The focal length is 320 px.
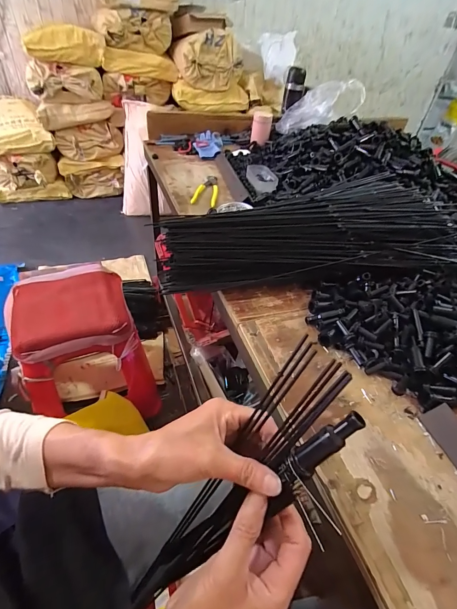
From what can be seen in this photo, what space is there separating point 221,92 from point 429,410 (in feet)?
6.68

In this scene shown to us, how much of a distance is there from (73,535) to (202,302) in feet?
3.59

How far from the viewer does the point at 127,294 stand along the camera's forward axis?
1429mm

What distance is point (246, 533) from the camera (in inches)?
9.46

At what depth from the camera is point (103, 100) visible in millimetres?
1882

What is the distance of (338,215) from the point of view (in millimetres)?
591

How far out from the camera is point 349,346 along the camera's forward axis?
1.583 feet

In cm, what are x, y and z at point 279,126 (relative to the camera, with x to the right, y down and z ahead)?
(17.4, -60.6, 109.5)

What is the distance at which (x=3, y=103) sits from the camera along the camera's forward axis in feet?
6.57

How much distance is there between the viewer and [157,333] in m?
1.40

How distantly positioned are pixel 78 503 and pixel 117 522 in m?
0.07

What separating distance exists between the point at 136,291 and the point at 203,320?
1.104ft

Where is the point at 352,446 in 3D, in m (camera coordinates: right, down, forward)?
(0.153, 0.175, 0.385)

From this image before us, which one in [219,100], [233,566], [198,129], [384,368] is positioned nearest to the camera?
[233,566]

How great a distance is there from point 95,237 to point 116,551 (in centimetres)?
180.5

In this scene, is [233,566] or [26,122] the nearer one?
[233,566]

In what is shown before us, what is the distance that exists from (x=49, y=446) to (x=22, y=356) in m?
0.59

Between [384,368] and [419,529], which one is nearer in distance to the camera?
[419,529]

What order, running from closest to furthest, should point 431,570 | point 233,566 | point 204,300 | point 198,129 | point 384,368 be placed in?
point 233,566
point 431,570
point 384,368
point 198,129
point 204,300

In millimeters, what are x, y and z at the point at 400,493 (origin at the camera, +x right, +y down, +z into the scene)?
(192, 212, 348)

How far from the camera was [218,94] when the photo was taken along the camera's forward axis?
6.172 feet

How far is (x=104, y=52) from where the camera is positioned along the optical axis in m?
1.74
